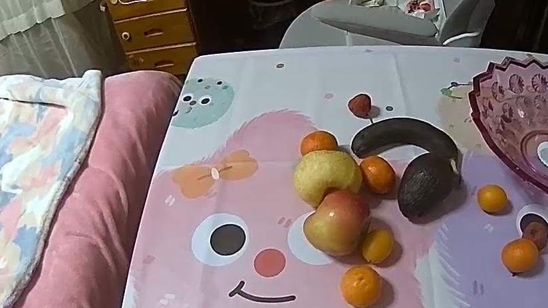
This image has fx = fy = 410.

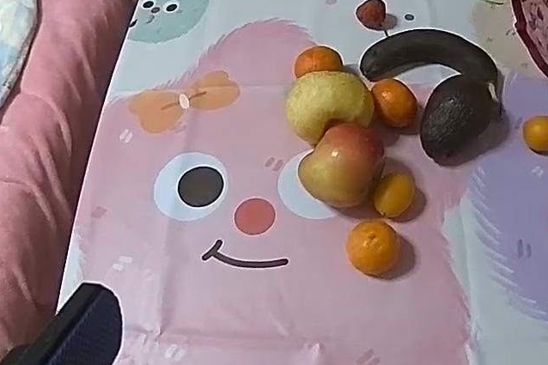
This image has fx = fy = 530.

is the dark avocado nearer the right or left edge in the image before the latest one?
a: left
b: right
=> b
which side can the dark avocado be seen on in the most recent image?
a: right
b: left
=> a
